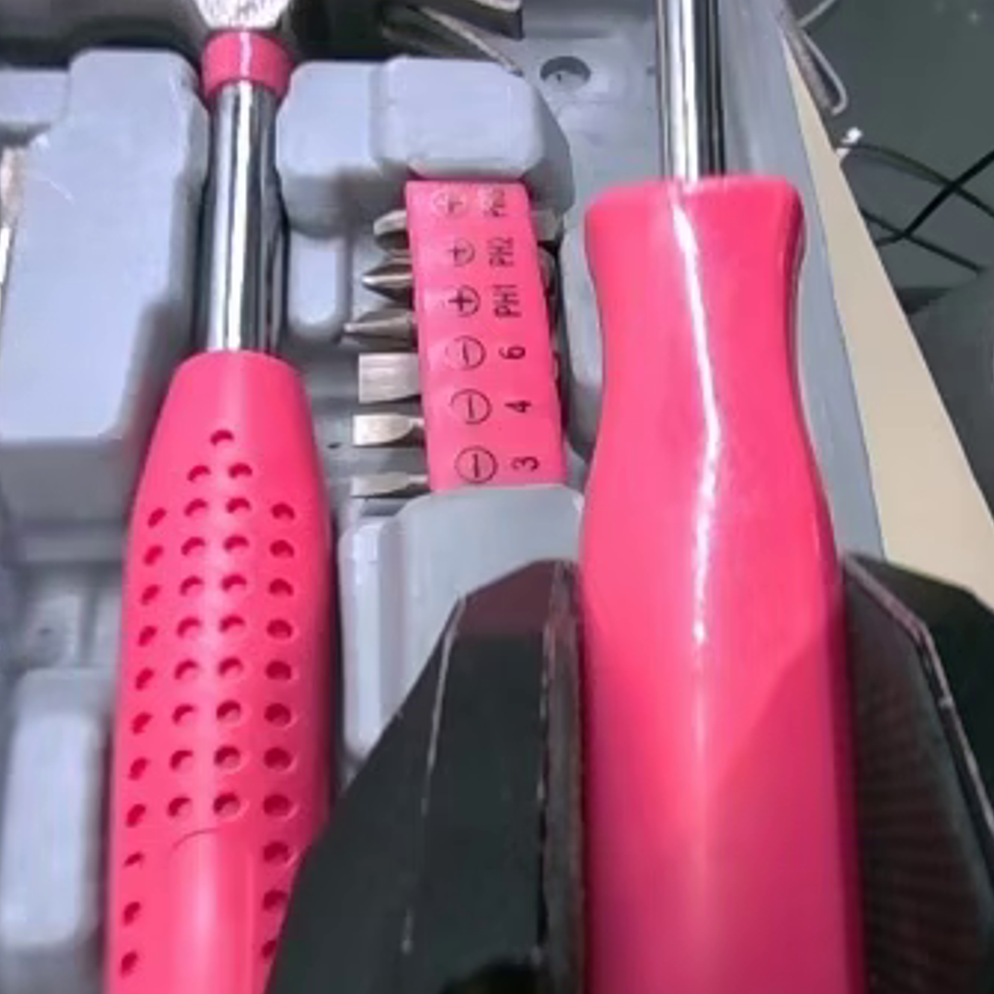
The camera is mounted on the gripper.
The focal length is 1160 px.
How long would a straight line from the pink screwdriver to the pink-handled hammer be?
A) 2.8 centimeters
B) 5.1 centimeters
B)
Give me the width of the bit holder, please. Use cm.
1.4 centimeters
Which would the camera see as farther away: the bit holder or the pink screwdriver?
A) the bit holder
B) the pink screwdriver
A)
